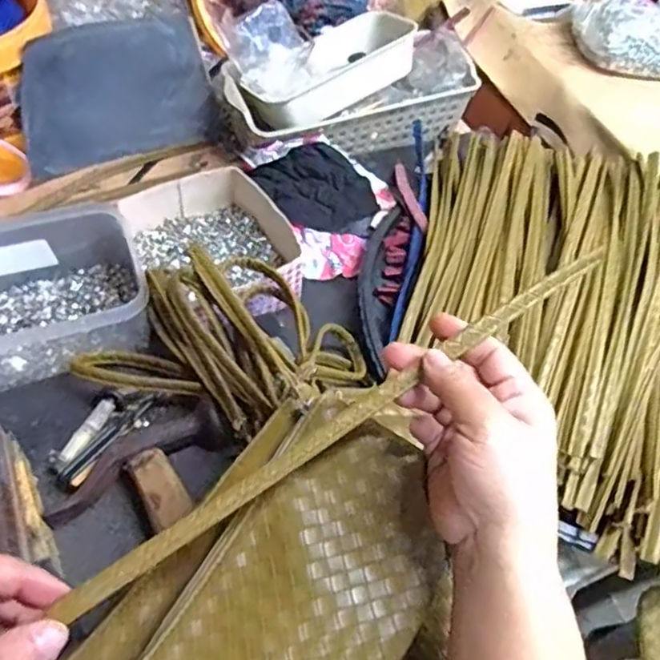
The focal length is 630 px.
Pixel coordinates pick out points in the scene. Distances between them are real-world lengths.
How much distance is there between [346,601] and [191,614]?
0.080 m

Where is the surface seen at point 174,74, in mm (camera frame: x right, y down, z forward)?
(-181, -297, 732)

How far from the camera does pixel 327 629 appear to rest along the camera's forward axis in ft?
1.027

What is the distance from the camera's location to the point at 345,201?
67.5 cm

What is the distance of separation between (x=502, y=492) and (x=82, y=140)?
61.6 cm

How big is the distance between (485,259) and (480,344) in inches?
9.78

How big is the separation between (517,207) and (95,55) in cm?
47.4

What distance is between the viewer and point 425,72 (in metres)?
0.720

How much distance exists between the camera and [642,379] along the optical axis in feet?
1.587

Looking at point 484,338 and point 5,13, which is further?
point 5,13

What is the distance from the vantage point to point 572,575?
0.471m

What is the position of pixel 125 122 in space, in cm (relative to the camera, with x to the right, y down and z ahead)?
(-23.4, -23.6, 72.1)

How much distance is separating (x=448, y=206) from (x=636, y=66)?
0.410 metres

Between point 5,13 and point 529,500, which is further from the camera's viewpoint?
point 5,13

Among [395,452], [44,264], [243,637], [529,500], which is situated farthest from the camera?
[44,264]

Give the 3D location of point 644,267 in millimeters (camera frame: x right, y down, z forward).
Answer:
(267, -53, 536)

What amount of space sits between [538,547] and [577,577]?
22.9cm

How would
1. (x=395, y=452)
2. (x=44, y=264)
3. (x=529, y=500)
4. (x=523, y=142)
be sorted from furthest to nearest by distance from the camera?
(x=523, y=142), (x=44, y=264), (x=395, y=452), (x=529, y=500)

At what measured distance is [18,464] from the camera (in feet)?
1.364

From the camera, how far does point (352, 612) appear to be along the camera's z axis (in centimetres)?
31.7

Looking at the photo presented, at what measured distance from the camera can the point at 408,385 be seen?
0.323 m

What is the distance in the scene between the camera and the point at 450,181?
639mm

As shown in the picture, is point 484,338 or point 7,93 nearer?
point 484,338
